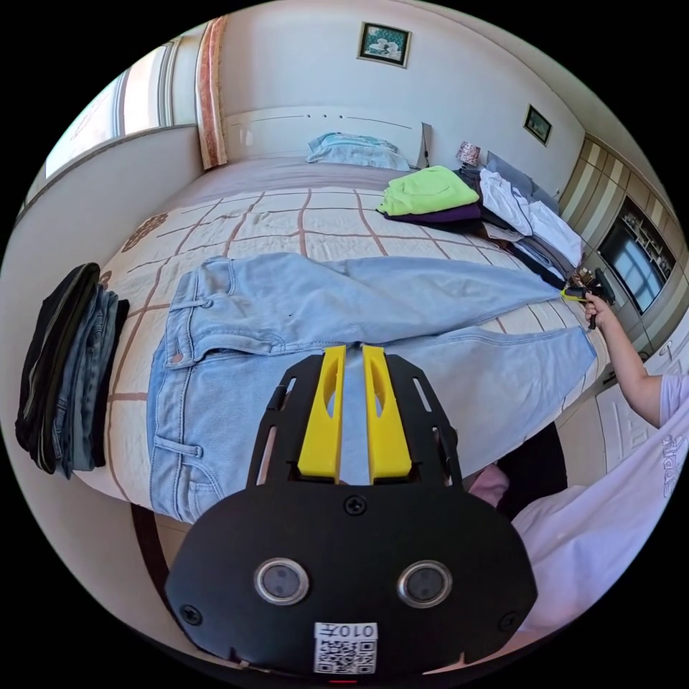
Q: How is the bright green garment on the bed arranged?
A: It is folded and lying on top of a pile of clothes.
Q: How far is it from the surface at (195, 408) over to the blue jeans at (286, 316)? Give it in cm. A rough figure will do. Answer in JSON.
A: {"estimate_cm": 19}
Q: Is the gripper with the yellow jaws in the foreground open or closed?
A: Slightly open
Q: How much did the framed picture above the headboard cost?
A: Can't tell from the photo
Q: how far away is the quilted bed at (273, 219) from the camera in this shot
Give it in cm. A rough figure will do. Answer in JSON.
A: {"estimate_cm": 54}
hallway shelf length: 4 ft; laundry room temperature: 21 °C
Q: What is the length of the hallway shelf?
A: 4 ft
